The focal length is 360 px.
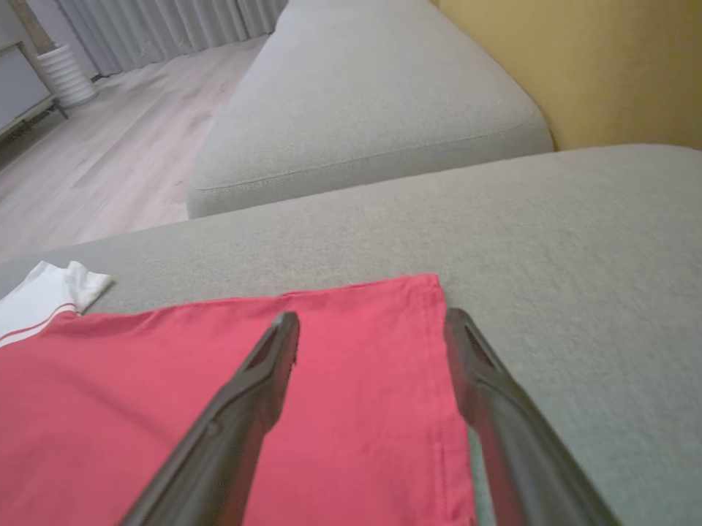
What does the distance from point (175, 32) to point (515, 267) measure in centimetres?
391.0

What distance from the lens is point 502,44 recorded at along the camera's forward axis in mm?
677

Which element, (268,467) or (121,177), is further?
(121,177)

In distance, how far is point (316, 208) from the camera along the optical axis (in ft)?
1.18

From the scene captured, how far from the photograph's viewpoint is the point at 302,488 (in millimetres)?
164

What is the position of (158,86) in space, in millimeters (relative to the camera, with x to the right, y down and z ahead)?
(-1352, -1239, 2649)

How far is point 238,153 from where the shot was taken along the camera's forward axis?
55.5 cm

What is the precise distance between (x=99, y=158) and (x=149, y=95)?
3.174 feet

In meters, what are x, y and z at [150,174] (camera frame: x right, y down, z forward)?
(-0.807, -0.356, 1.502)

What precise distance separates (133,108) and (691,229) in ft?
9.19

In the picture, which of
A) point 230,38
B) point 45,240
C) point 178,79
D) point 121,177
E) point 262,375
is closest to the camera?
point 262,375

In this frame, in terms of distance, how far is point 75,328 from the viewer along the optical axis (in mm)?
275

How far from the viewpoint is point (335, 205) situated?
356 millimetres

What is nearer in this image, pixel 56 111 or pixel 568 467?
pixel 568 467

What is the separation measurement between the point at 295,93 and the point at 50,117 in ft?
9.96

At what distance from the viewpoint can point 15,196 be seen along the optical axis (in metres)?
1.68

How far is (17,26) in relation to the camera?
8.391 feet

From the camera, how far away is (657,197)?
0.899ft

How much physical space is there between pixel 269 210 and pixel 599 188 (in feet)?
0.99

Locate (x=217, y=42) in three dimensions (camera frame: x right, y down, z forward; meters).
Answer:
(-1.151, -1.902, 3.269)

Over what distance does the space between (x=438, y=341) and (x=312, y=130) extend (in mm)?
429

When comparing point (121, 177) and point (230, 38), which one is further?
point (230, 38)

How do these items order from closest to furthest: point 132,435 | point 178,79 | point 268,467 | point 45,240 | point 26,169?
point 268,467, point 132,435, point 45,240, point 26,169, point 178,79
